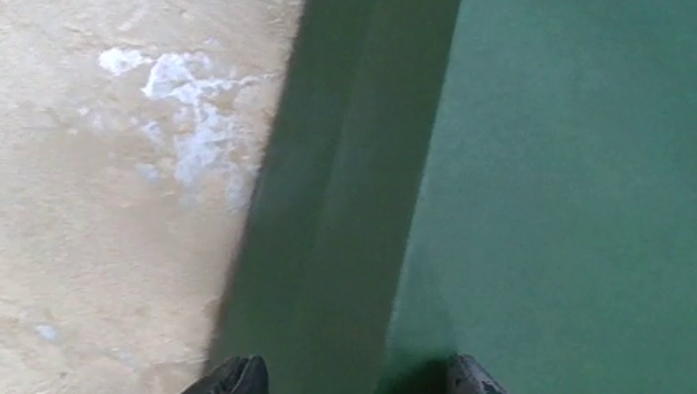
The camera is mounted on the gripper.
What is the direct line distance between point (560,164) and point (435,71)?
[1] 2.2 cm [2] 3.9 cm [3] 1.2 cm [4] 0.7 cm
[2] 3.9 cm
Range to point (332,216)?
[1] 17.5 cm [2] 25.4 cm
[1] 17.5 cm
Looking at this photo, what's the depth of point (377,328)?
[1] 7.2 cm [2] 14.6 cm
[2] 14.6 cm
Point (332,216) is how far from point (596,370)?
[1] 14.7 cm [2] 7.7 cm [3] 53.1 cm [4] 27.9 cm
[2] 7.7 cm
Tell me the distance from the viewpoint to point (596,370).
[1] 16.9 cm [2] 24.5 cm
[1] 16.9 cm
